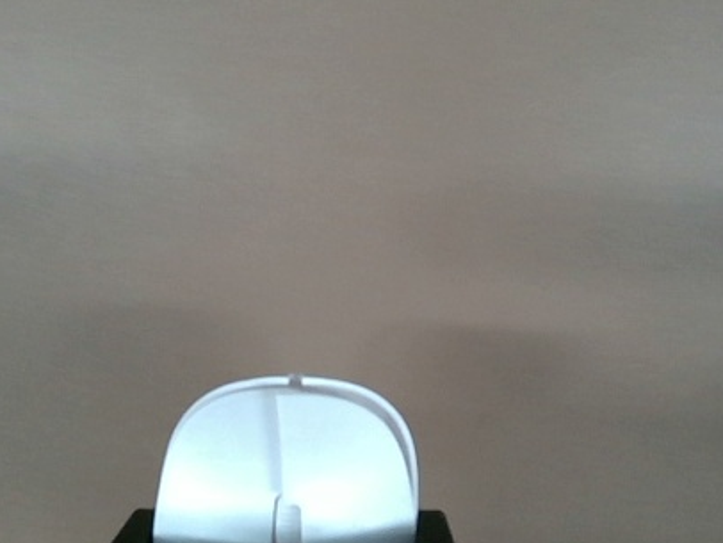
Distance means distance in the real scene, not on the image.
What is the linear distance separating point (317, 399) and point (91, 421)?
0.525ft

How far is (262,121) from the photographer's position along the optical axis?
24.2cm

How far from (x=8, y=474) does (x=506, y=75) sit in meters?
0.242

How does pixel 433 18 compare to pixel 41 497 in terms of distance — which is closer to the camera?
pixel 433 18

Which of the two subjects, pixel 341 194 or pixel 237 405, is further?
pixel 341 194

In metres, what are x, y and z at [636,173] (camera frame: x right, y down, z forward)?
(0.093, -0.033, 0.239)

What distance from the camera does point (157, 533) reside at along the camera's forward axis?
0.136 metres

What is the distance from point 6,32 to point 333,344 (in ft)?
0.528

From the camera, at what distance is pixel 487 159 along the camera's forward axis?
24.0cm

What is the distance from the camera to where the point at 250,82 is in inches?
9.46

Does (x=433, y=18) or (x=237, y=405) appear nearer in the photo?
(x=237, y=405)

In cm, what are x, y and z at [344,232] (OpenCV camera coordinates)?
(-0.6, -1.4, 24.6)

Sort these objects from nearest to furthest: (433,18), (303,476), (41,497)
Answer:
(303,476) → (433,18) → (41,497)

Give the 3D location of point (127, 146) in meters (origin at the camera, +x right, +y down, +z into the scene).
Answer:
(-0.084, -0.044, 0.245)

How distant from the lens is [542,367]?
9.81 inches

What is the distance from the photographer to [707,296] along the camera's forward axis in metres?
0.243

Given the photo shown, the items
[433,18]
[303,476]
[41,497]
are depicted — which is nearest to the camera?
[303,476]

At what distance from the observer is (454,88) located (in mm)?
238

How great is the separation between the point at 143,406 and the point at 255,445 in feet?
0.457

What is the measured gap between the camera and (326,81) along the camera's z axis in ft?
0.785

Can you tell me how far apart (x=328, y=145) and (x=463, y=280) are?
67 mm

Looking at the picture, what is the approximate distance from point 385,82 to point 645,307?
119 mm

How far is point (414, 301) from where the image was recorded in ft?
0.814
